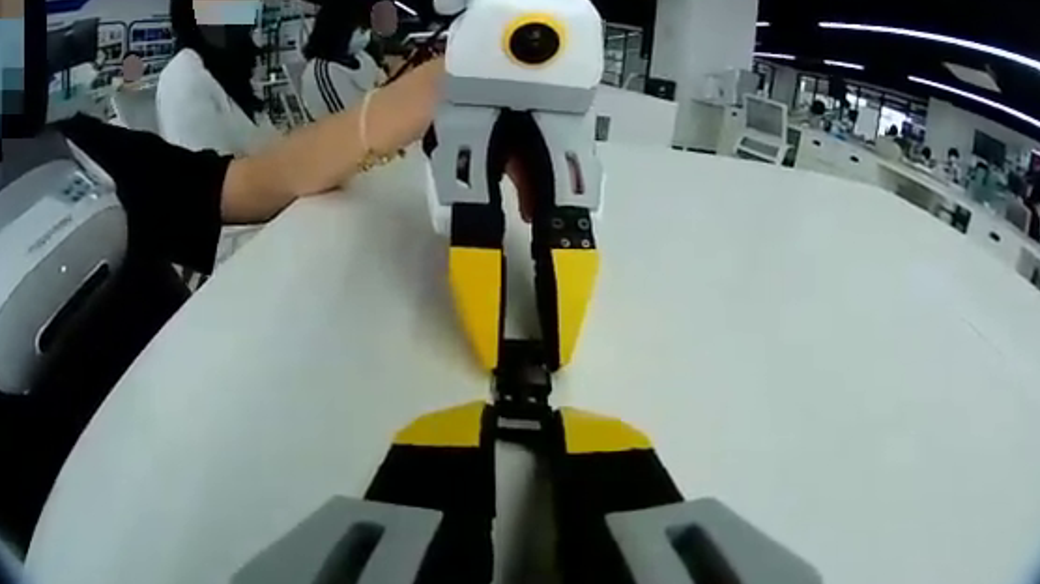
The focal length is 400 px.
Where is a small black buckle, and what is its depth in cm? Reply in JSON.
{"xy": [520, 377], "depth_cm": 15.3}
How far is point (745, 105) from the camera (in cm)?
294.3
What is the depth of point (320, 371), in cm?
15.6
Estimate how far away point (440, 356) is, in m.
0.177
